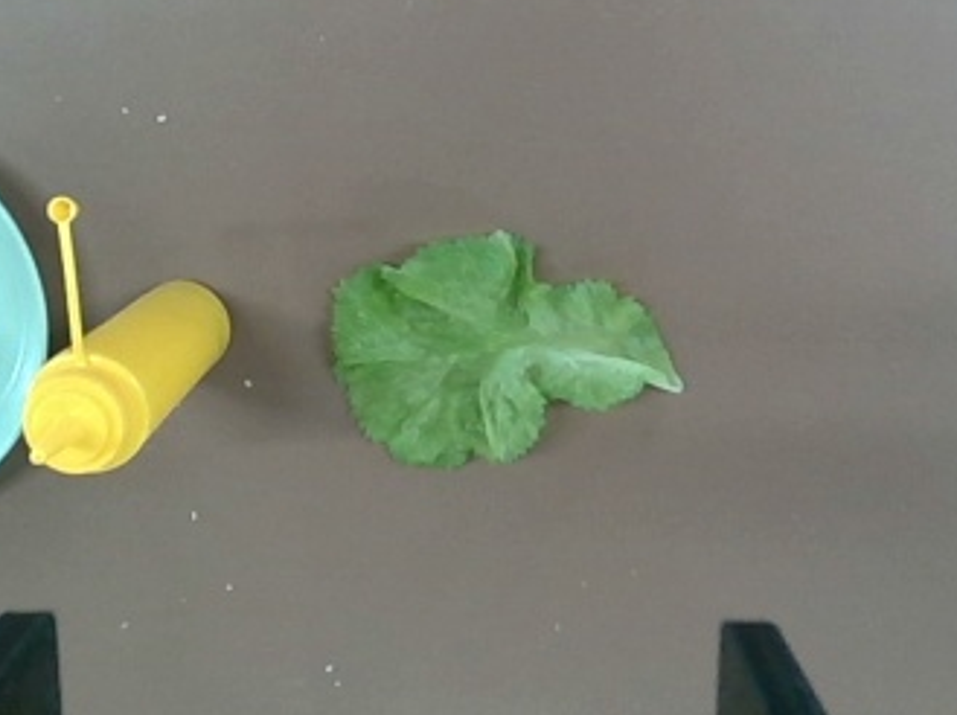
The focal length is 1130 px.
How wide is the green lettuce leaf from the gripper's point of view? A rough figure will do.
About 139 millimetres, judging by the image.
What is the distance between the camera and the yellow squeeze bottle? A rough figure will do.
407 millimetres.
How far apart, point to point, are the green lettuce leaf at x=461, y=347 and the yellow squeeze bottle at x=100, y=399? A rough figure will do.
About 191 millimetres apart.
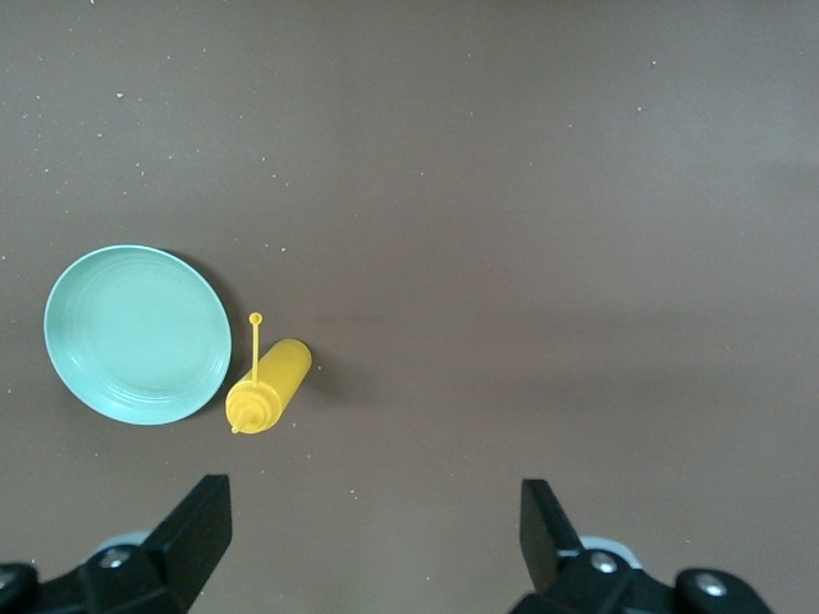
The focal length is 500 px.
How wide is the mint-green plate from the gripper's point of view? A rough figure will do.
About 197 millimetres, judging by the image.
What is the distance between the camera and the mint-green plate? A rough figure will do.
542 millimetres.
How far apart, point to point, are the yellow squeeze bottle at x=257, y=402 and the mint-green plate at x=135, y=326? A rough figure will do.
About 234 millimetres apart.
